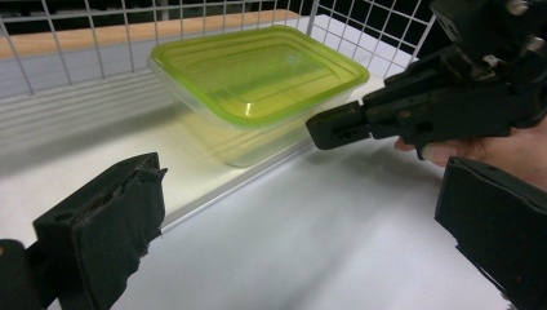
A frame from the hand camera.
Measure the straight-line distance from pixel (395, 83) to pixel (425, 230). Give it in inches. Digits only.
4.3

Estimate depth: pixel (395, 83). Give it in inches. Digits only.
7.8

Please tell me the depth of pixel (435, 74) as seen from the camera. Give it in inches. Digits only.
7.1

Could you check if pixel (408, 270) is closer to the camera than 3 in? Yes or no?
No

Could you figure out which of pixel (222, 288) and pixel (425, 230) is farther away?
pixel (425, 230)

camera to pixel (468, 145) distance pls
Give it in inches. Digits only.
6.5

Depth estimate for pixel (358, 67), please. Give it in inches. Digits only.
9.1

